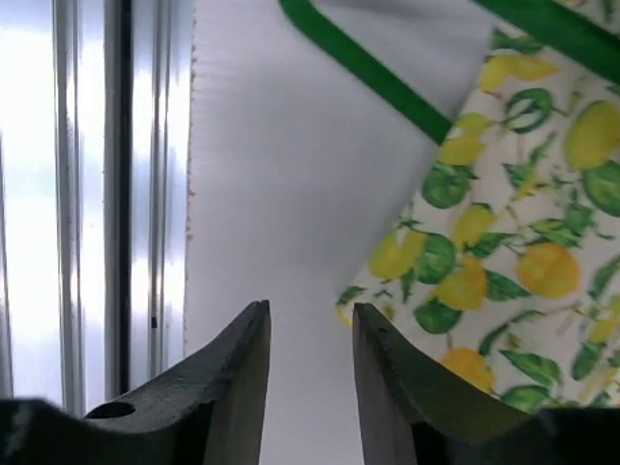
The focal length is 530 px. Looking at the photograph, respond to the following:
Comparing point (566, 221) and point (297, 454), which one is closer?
point (566, 221)

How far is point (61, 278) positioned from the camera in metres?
0.220

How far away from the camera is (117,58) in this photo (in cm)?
21.2

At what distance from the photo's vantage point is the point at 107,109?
0.701 feet

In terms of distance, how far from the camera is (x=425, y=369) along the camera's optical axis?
96mm

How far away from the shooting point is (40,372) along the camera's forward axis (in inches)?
8.82

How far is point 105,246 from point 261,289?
2.70 inches

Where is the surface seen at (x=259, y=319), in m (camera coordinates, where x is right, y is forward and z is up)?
(-0.013, 0.131, -0.022)

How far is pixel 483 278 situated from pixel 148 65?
0.160 m

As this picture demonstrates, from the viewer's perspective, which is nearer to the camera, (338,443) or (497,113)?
(497,113)

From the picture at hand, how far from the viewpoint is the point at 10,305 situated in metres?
0.218

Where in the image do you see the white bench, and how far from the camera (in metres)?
(278, 195), 0.226 metres

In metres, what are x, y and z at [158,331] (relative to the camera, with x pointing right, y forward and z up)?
(-0.067, 0.230, -0.044)

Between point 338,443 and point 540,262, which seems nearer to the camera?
point 540,262

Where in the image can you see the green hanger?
[299, 6]

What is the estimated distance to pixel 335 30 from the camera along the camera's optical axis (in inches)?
8.35

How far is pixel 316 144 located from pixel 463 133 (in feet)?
0.196

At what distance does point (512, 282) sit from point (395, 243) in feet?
0.163

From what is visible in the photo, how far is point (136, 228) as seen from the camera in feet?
0.732
